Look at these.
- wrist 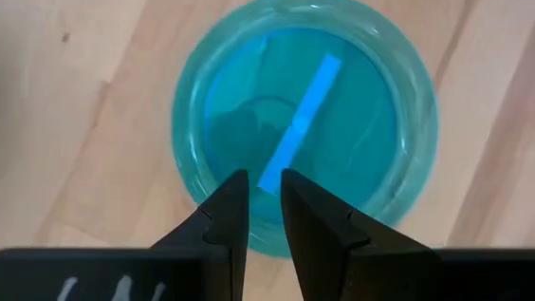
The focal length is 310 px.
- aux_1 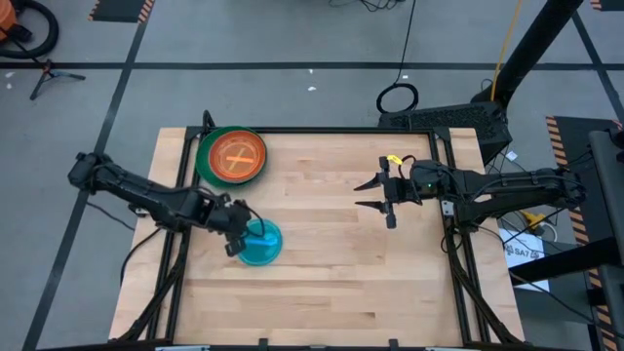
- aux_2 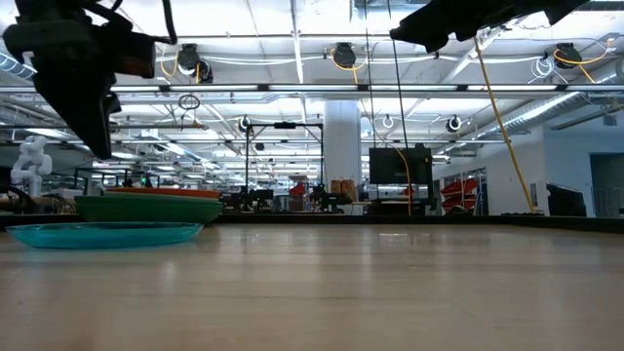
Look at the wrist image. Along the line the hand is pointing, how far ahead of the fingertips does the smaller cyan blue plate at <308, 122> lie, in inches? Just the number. 3.3
